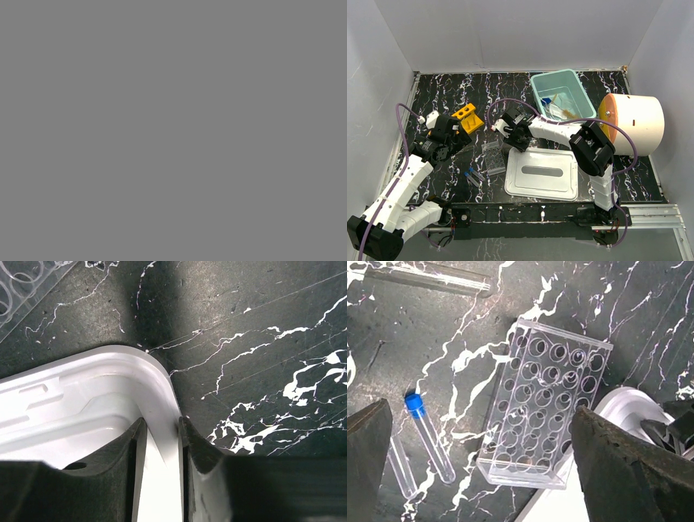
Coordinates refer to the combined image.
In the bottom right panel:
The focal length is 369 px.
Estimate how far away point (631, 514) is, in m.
0.090
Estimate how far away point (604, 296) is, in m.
0.328
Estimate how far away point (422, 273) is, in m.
0.275
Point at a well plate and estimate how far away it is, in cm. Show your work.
Location: (547, 402)
Edge pixels: (517, 486), (565, 330)
Size in pixels = √((565 − 517)² + (486 − 330)²) = 163 px
Physical size ≈ 13.9 cm
Depth = focal length × physical size ÷ size in pixels = 369 × 13.9 ÷ 163 = 31.5 cm
